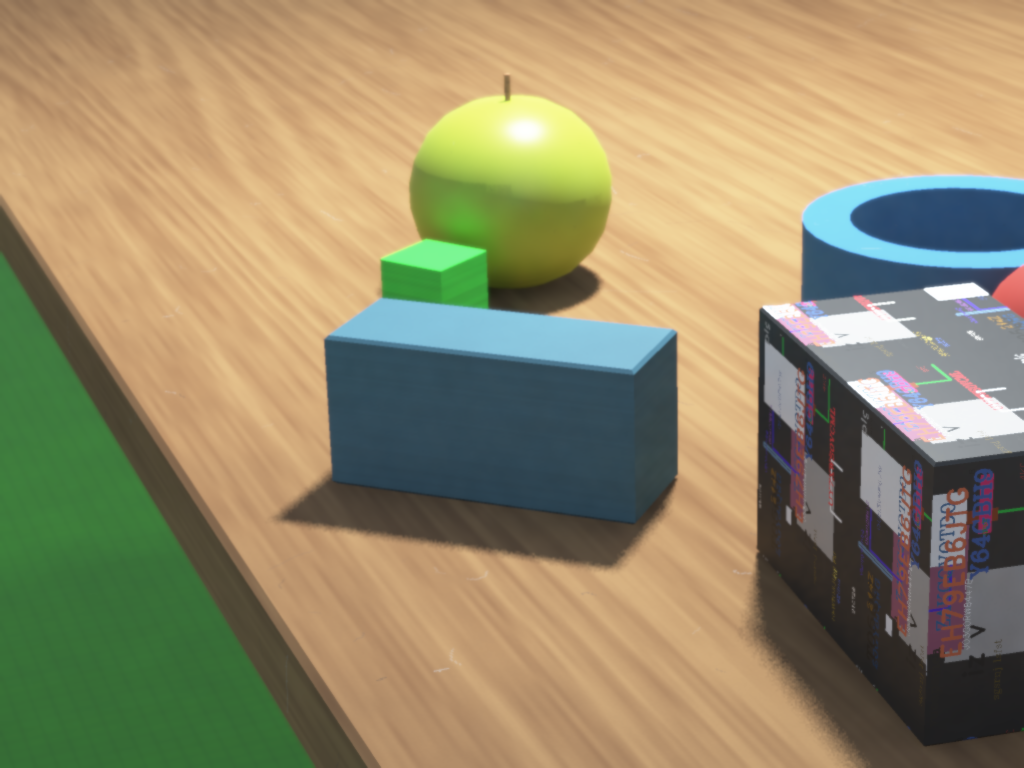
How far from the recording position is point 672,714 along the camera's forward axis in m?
0.569

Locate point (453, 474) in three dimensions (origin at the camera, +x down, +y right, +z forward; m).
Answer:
(0.027, -0.017, 0.692)

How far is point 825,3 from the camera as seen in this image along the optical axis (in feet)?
4.462

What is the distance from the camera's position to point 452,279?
2.701 feet

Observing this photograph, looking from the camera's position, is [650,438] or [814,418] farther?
[650,438]

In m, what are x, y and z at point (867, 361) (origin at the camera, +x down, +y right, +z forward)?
(-0.006, 0.089, 0.588)

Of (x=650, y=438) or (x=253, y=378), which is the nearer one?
(x=650, y=438)

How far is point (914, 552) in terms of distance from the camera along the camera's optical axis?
54.2 cm

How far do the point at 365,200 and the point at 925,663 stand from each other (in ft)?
1.657

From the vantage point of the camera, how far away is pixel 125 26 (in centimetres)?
135.6

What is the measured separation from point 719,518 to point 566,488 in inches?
1.78

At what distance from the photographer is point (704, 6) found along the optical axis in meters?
1.362

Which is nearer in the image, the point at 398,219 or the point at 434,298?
the point at 434,298

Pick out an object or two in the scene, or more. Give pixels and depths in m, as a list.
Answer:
- block [504,408]: 0.678 m

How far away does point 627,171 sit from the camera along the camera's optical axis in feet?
3.385

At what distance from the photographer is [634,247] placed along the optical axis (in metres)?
0.926

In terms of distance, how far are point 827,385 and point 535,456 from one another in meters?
0.120

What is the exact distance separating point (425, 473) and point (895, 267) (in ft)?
0.552
